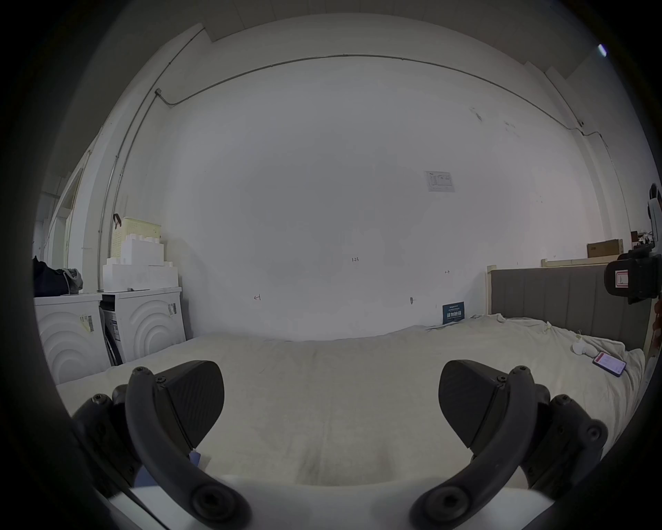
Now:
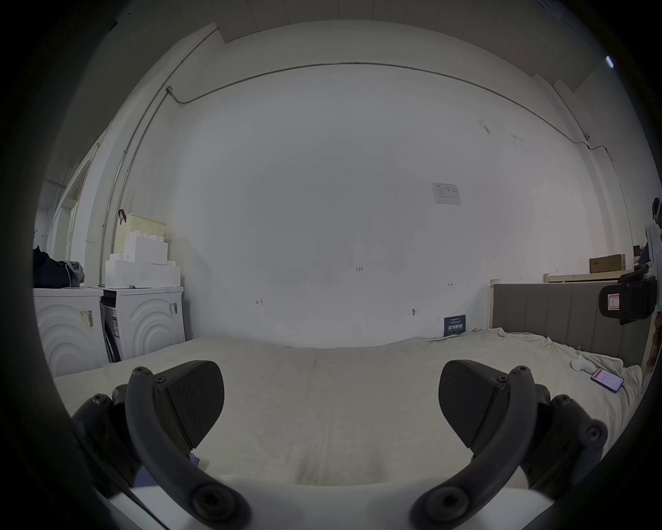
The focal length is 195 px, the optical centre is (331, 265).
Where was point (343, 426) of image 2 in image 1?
[344, 416]
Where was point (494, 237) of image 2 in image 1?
[490, 223]
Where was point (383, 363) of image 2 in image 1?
[382, 352]
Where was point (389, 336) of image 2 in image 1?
[387, 326]
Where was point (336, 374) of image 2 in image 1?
[336, 365]
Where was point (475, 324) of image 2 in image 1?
[474, 310]
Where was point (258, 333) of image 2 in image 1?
[257, 328]
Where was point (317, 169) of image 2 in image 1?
[308, 162]
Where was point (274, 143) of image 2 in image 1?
[265, 139]
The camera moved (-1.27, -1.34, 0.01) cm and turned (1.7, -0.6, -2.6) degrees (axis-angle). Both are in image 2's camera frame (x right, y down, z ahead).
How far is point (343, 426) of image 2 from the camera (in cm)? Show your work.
Same point in image 1: (344, 416)
Lens distortion: too large to triangulate
Depth ≈ 39.6 cm
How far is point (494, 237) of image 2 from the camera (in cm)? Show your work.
Same point in image 1: (490, 223)
Lens distortion: too large to triangulate
Depth ≈ 113.5 cm
